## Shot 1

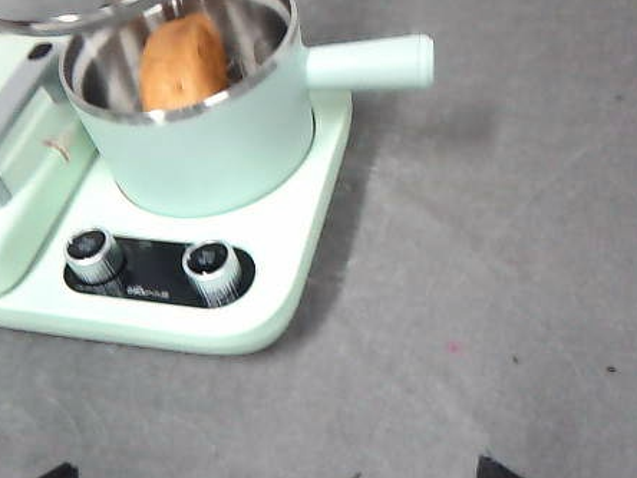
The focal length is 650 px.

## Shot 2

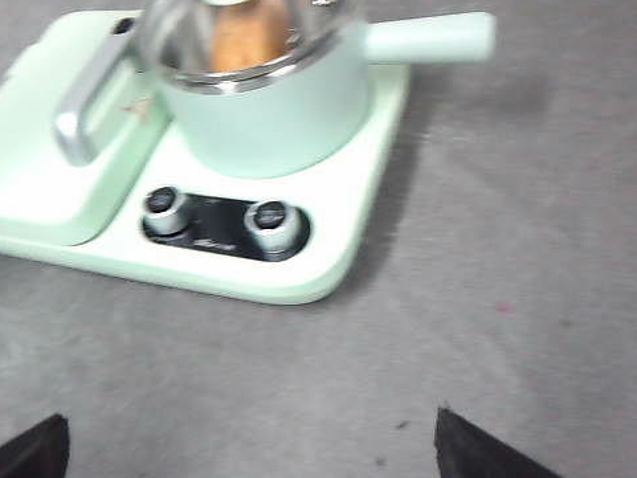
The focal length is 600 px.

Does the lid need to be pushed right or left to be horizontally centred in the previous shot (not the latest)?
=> right
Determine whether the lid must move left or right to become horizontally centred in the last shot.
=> right
